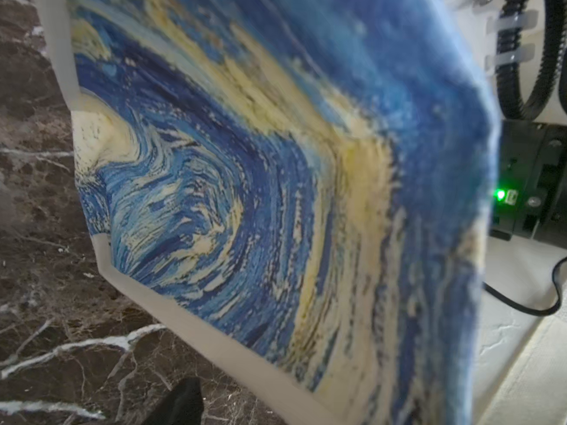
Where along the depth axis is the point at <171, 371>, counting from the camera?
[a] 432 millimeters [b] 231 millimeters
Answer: b
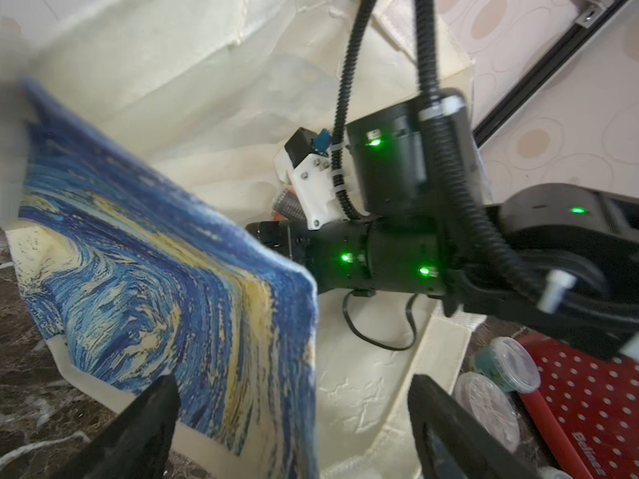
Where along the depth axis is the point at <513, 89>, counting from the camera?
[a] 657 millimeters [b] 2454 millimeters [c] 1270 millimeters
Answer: a
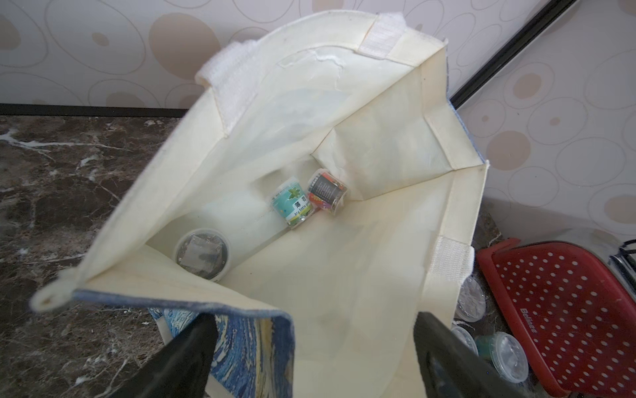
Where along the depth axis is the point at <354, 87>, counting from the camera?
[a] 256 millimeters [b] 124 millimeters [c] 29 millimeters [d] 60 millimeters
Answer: a
